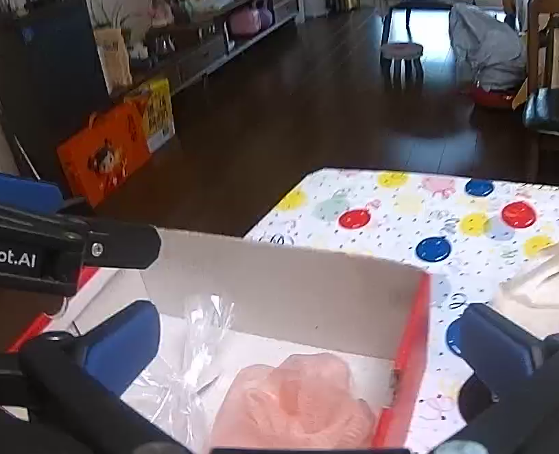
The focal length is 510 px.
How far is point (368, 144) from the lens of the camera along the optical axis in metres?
2.311

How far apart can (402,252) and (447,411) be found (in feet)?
0.695

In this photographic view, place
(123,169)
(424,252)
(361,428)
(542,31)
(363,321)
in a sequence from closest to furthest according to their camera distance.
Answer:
(361,428) < (363,321) < (424,252) < (542,31) < (123,169)

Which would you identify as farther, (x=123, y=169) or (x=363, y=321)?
(x=123, y=169)

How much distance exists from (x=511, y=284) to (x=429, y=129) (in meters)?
2.012

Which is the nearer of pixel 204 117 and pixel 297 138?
pixel 297 138

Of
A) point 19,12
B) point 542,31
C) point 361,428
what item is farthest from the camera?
point 19,12

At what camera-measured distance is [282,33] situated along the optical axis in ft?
13.378

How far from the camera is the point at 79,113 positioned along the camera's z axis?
217.2cm

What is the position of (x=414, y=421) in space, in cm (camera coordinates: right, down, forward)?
(10.5, 15.7, 38.0)

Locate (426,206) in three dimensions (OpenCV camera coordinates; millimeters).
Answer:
(180, -25, 612)

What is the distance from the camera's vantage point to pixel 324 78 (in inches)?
121.80

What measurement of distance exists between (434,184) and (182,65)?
248.5 centimetres

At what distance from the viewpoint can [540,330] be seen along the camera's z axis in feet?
1.387

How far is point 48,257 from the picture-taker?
164 millimetres

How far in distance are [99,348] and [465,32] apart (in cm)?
255.4

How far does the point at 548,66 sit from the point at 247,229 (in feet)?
4.111

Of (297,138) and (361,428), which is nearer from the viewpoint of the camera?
(361,428)

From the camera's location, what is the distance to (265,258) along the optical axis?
1.396 ft

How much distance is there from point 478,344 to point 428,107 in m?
2.620

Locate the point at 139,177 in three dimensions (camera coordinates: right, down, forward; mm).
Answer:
(-666, -229, 2369)

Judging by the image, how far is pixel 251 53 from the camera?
373.1 cm

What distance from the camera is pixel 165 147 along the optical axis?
2592 mm
